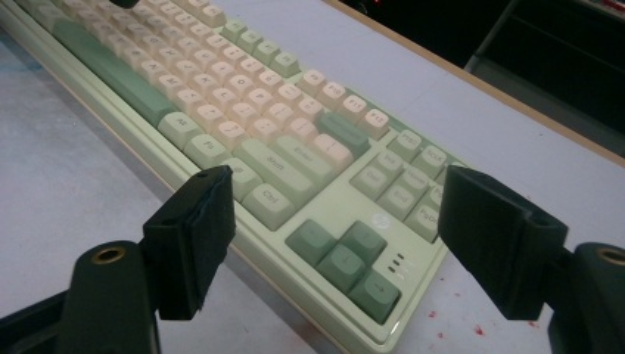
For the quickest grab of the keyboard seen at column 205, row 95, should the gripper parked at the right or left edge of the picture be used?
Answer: left
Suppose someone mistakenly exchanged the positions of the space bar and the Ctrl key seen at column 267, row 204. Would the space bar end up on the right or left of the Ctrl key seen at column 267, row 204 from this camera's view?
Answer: right
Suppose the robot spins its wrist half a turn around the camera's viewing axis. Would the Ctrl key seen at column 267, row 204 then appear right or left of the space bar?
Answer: left
